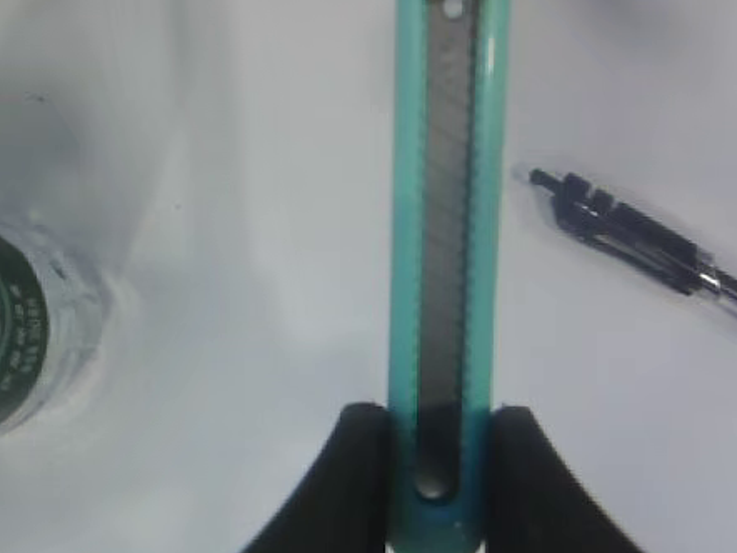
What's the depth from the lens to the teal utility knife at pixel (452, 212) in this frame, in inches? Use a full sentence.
In camera coordinates, the teal utility knife at pixel (452, 212) has a depth of 4.2 inches.
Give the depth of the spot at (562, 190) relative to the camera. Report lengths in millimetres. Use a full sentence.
The z-distance from the camera to the spot at (562, 190) is 232 millimetres.
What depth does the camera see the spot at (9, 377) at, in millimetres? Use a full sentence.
The depth of the spot at (9, 377) is 207 millimetres.
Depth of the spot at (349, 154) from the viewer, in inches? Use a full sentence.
Relative to the camera, the spot at (349, 154) sits at a depth of 9.7 inches.
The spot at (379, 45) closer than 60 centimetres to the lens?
yes
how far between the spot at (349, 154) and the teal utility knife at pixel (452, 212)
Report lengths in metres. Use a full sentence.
distance from the spot at (349, 154) to the teal utility knife at pixel (452, 212) is roughly 0.142 metres
